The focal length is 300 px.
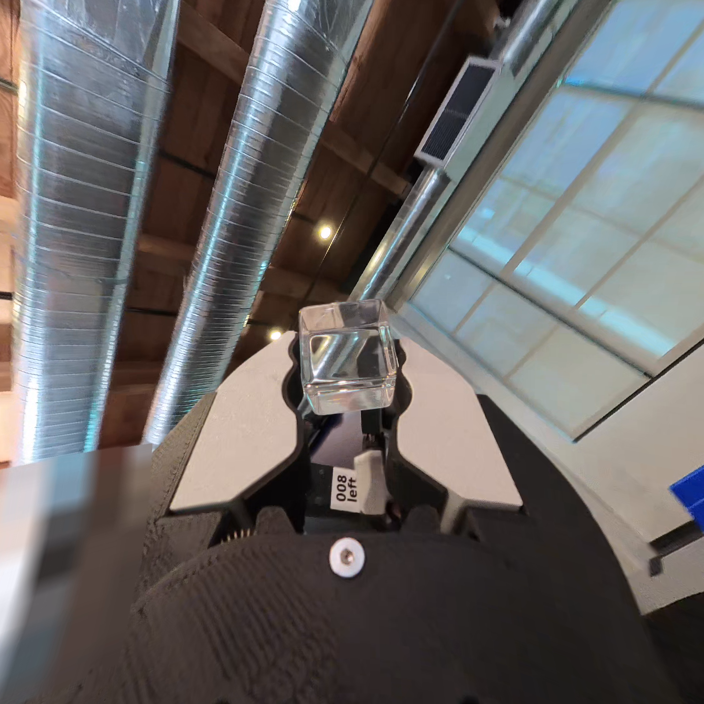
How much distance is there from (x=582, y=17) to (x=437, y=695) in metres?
3.976

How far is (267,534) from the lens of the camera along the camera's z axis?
56 millimetres

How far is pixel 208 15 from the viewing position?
5.354 ft

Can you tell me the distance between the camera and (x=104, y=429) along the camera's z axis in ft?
9.790

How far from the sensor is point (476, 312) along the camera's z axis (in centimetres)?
293.4

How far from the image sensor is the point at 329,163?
2.556 m

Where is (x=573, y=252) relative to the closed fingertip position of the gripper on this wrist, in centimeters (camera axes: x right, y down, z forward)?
(181.8, -80.9, 227.5)

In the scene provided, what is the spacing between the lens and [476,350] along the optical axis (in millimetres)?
2924

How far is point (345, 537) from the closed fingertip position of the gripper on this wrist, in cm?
10.0

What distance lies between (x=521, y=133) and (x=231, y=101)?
245.9cm

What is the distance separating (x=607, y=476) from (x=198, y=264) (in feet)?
10.577

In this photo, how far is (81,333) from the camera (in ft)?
5.755

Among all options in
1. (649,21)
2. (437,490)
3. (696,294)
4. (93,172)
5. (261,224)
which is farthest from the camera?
(649,21)

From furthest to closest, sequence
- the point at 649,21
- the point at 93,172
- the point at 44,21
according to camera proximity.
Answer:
the point at 649,21 → the point at 93,172 → the point at 44,21

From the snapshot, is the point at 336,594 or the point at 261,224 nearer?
the point at 336,594

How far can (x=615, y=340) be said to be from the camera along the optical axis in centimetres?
223.1

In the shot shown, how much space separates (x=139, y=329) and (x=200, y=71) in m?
1.929

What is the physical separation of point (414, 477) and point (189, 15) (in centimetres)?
224.1

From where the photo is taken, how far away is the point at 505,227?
2.764 meters

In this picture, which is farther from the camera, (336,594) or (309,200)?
(309,200)

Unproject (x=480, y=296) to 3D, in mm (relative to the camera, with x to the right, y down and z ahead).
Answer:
(1267, -550, 2905)

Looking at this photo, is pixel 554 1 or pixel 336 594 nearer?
pixel 336 594

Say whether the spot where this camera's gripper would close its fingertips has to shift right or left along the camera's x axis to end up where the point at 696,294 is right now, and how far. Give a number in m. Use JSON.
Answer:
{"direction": "right", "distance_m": 2.295}

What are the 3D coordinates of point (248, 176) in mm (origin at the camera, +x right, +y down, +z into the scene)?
(-562, -956, 1610)

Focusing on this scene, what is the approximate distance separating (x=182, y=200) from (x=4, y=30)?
93.9 cm

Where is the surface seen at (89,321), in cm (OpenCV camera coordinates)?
(-154.3, -17.8, 173.7)

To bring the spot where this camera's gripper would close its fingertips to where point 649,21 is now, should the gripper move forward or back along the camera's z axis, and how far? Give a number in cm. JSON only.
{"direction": "forward", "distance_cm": 200.6}
